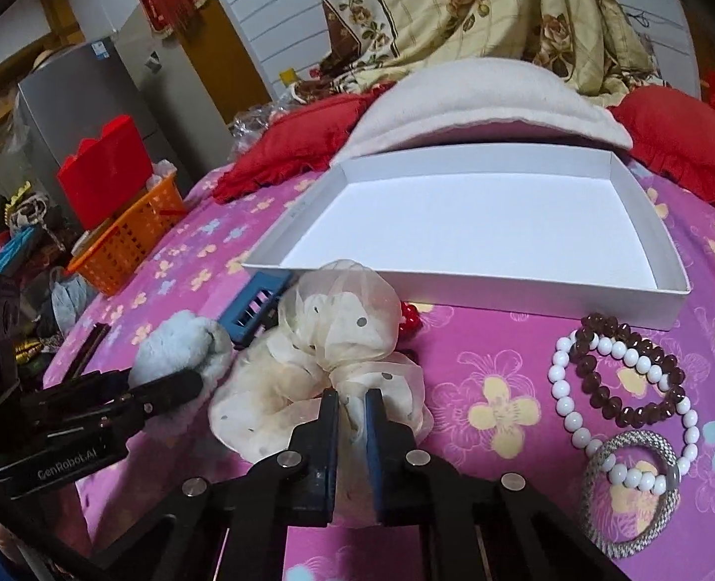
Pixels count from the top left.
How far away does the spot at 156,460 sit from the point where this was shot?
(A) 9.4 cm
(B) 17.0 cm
(B)
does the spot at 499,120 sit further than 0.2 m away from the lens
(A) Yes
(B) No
(A)
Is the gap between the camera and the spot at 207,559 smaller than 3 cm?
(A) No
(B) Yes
(A)
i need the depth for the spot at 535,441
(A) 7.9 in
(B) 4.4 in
(B)
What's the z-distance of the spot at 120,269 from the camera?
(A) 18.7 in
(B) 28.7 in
(A)
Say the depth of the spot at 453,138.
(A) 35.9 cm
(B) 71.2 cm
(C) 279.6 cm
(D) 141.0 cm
(A)
